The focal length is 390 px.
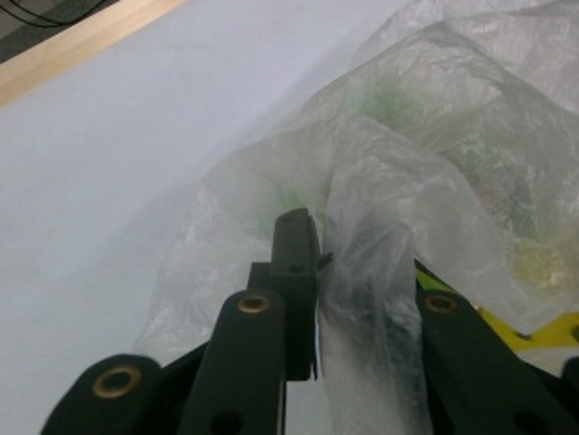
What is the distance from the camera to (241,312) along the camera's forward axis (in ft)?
0.228

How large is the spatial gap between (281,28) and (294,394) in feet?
0.811

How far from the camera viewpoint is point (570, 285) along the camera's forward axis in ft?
0.476

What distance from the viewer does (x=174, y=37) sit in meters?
0.284

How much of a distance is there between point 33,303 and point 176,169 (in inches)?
4.17

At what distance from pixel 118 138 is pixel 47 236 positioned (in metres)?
0.073

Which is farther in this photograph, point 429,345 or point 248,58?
point 248,58

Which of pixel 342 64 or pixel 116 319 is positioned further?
pixel 342 64

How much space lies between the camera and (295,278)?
7.9 cm

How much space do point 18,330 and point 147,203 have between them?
92 mm

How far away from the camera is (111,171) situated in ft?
0.783

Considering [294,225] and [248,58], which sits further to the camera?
[248,58]

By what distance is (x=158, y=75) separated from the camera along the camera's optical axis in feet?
0.884

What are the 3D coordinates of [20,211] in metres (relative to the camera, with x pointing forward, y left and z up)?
(0.227, 0.157, 0.004)

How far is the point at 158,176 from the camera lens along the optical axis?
0.238 meters

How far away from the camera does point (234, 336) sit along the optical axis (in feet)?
0.210

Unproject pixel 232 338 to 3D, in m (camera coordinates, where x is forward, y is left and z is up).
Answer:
(0.063, 0.009, -0.019)

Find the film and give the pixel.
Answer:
(465,136)
